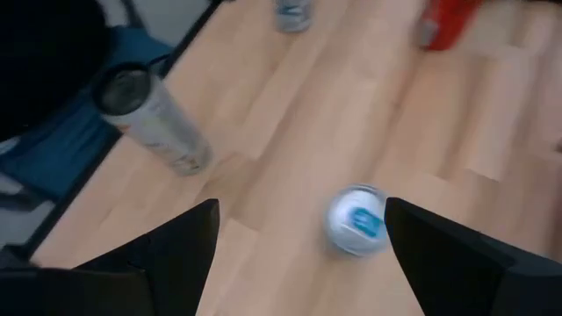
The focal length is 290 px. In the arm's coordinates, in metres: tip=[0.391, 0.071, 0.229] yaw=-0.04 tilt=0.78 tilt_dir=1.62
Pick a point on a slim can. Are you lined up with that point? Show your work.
Slim can: pixel (290, 25)
Where the gripper would land, going straight down: (304, 257)
Offset right in the picture ≈ -0.011 m
Offset up in the picture ≈ 0.325 m
Picture right, in the arm's axes = (cos(yaw), sin(yaw)) = (cos(-0.04), sin(-0.04)) = (0.999, -0.040)
Picture up, in the arm's axes = (-sin(yaw), cos(yaw)) = (0.040, 0.999)
Move = offset right * picture right + offset up * picture up = -0.011 * (0.999, -0.040) + 0.325 * (0.040, 0.999) = (0.002, 0.325) m
New position = tip + move = (0.391, 0.071) + (0.002, 0.325) = (0.393, 0.396) m
Distance to move = sqrt(0.002^2 + 0.325^2) = 0.325 m
Lined up (within 0.02 m)? 0.325 >= 0.02, so no
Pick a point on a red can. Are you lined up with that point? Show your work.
Red can: pixel (448, 14)
Where the gripper would land, going straight down: (304, 257)
Offset right in the picture ≈ 0.186 m
Offset up in the picture ≈ 0.278 m
Picture right, in the arm's axes = (cos(yaw), sin(yaw)) = (cos(-0.04), sin(-0.04)) = (0.999, -0.040)
Picture up, in the arm's axes = (-sin(yaw), cos(yaw)) = (0.040, 0.999)
Move = offset right * picture right + offset up * picture up = 0.186 * (0.999, -0.040) + 0.278 * (0.040, 0.999) = (0.197, 0.270) m
New position = tip + move = (0.391, 0.071) + (0.197, 0.270) = (0.588, 0.341) m
Distance to move = sqrt(0.197^2 + 0.270^2) = 0.334 m
Lined up (within 0.02 m)? 0.334 >= 0.02, so no
